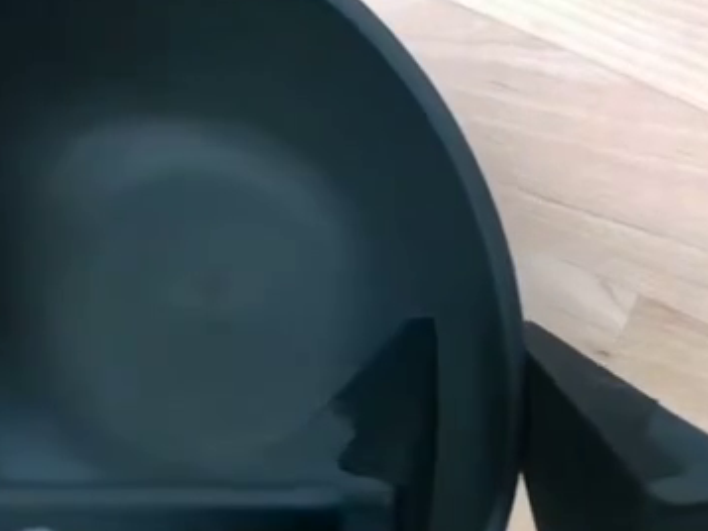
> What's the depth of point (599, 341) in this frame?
15.8 cm
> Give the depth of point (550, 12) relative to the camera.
15.3 cm
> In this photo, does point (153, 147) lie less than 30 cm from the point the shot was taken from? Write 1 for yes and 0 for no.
1
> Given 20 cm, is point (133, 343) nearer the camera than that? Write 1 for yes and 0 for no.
1
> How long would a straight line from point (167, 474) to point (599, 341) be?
10.8 cm
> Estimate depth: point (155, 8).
11.7 cm
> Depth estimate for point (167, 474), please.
14.9 cm
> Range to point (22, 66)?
12.8 cm
